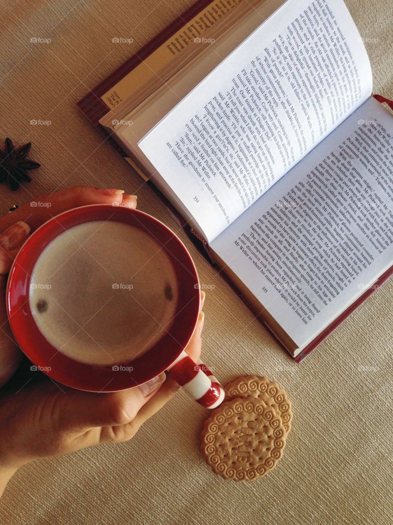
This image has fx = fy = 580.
For the mug handle at (197, 381) and the round cookie at (242, 439), which is farther from the camera?
[A] the mug handle [B] the round cookie
[B] the round cookie
what is distance between the round cookie at (242, 439) and the mug handle at (197, 381)
[A] 4 inches [B] 7 inches
[A] 4 inches
How far back from the lens is pixel (181, 32)?
[A] 7 inches [B] 1 inch [C] 14 inches [D] 3 inches
[C] 14 inches
how far between pixel (181, 32) and pixel (236, 239)
[A] 5 inches [B] 1 inch [C] 3 inches
[A] 5 inches
Compute the depth of the red mug in camera coordinates.
[A] 6 inches [B] 12 inches
[B] 12 inches
